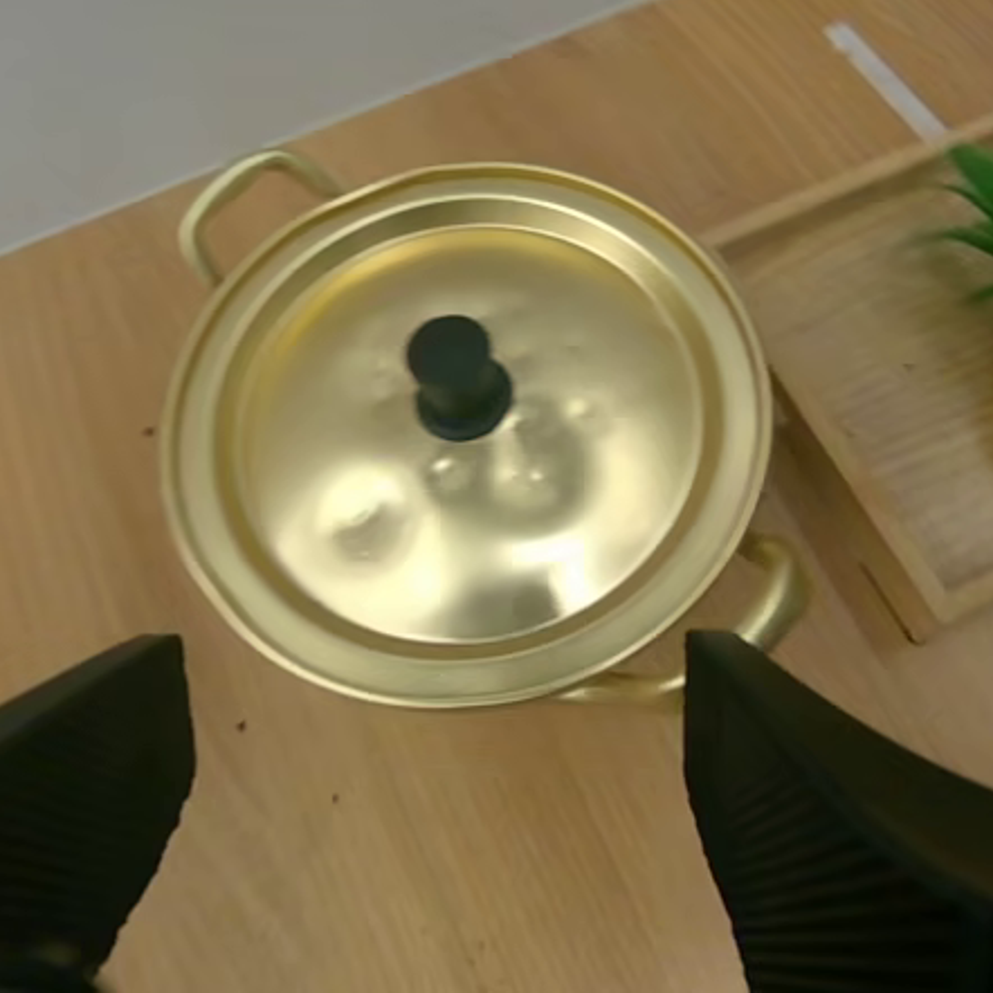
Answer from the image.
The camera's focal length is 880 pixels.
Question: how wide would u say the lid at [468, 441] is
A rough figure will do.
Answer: I'd say 168 mm.

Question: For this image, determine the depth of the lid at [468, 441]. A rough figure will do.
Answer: 235 mm from the camera.

